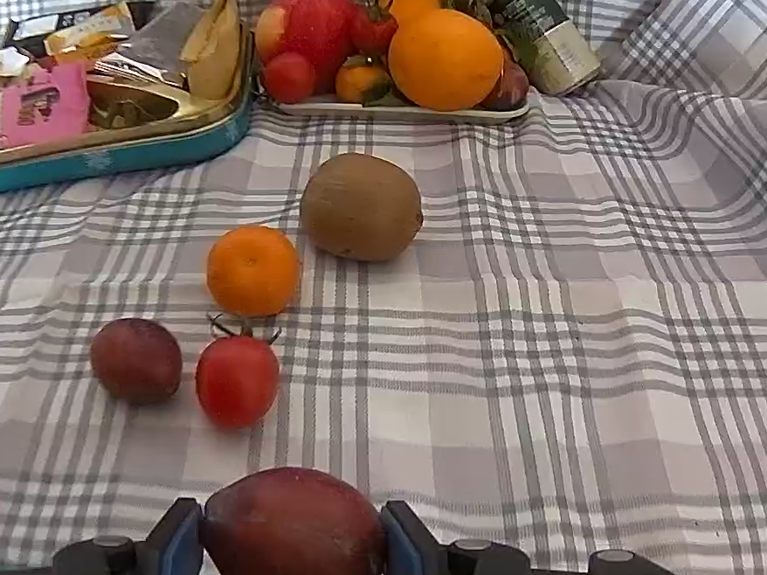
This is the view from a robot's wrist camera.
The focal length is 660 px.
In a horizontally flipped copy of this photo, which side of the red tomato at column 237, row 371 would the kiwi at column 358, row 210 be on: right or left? left
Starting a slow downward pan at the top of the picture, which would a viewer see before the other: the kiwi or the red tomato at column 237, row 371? the kiwi
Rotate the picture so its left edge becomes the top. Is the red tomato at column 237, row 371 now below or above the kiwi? above
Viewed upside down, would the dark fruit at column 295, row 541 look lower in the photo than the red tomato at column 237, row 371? no
